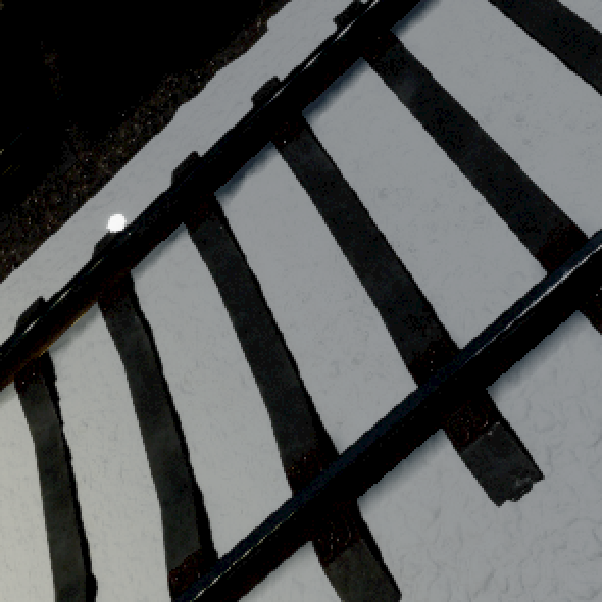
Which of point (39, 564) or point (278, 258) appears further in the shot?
point (39, 564)

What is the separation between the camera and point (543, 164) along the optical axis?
9.70ft

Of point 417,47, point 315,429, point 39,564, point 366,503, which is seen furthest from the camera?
point 39,564

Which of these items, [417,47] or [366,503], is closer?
[366,503]

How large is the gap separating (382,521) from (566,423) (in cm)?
90

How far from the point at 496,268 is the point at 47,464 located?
295 centimetres

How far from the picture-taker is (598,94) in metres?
2.86

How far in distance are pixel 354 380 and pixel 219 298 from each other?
1101mm

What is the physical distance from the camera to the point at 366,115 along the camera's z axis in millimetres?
3739

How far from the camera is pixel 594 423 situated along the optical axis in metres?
2.52

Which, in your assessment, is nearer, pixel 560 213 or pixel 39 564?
pixel 560 213

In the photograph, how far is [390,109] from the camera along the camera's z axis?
3634mm

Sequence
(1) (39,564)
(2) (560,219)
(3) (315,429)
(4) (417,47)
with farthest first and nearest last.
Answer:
(1) (39,564), (4) (417,47), (3) (315,429), (2) (560,219)

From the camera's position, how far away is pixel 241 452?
3.60 meters

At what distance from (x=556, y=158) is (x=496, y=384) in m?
1.11

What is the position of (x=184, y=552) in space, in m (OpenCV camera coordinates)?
(-0.49, 1.13, 3.52)

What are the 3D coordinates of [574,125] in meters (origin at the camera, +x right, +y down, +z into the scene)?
(1.32, -0.84, 2.88)

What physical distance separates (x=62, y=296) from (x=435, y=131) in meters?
2.57

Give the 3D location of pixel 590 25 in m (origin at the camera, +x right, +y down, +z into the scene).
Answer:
(1.46, -1.39, 2.93)

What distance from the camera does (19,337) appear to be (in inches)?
182

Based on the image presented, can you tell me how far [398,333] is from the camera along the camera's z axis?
10.2 ft

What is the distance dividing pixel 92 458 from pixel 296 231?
1.74 m

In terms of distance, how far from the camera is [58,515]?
13.9ft
